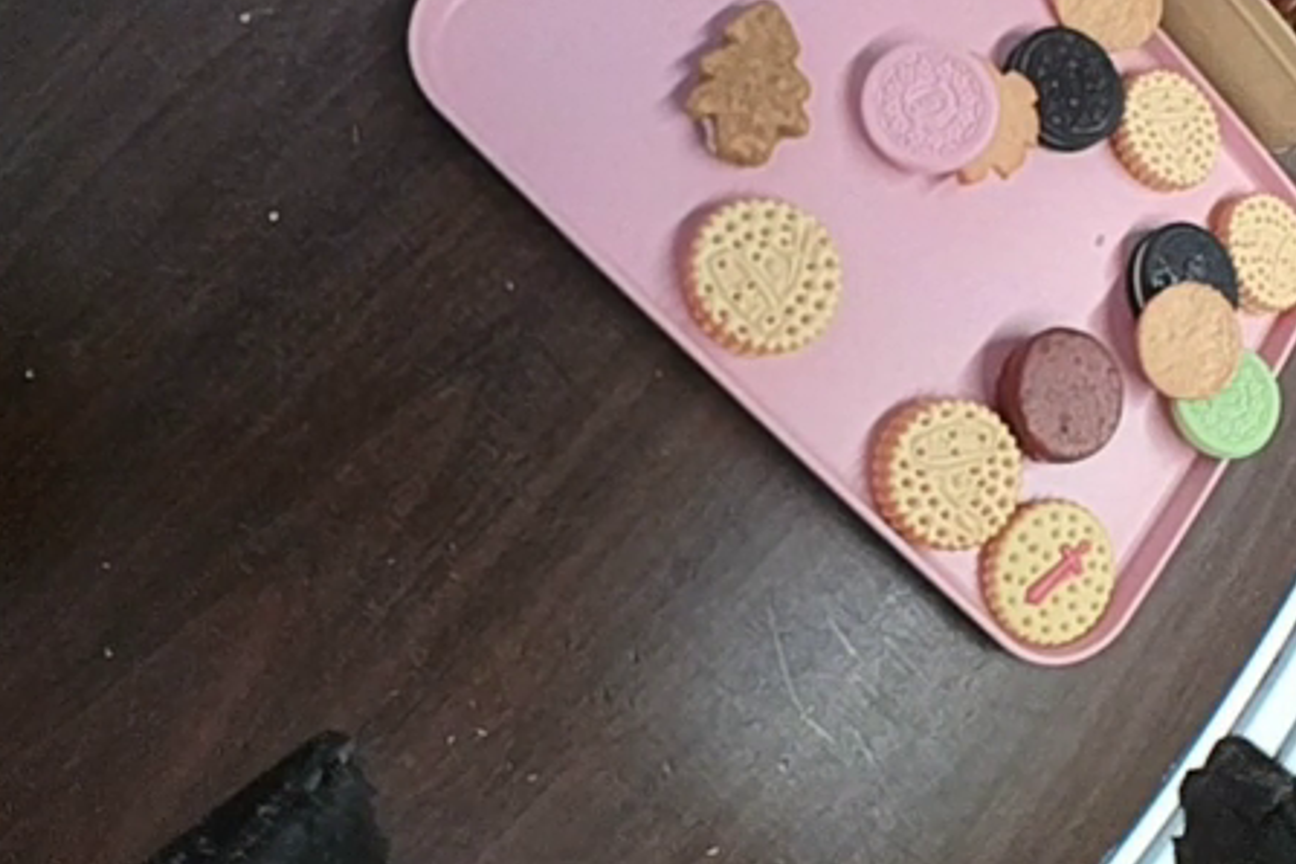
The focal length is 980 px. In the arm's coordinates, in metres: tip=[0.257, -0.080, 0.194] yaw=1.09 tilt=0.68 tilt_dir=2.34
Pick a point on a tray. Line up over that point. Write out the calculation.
Tray: at (871, 326)
Going straight down, the gripper lands at: (620, 617)
Offset right in the image ≈ 0.077 m
Offset up in the image ≈ 0.091 m
Image right, in the arm's axes = (cos(yaw), sin(yaw)) = (cos(1.09), sin(1.09)) = (0.462, 0.887)
Image up, in the arm's axes = (-sin(yaw), cos(yaw)) = (-0.887, 0.462)
Move = offset right × image right + offset up × image up = 0.077 × (0.462, 0.887) + 0.091 × (-0.887, 0.462) = (-0.045, 0.110) m
New position = tip + move = (0.257, -0.080) + (-0.045, 0.110) = (0.212, 0.030) m
Length of the move = √((-0.045)² + 0.110²) = 0.119 m
Lined up already (within 0.02 m)? 0.119 ≥ 0.02, so no
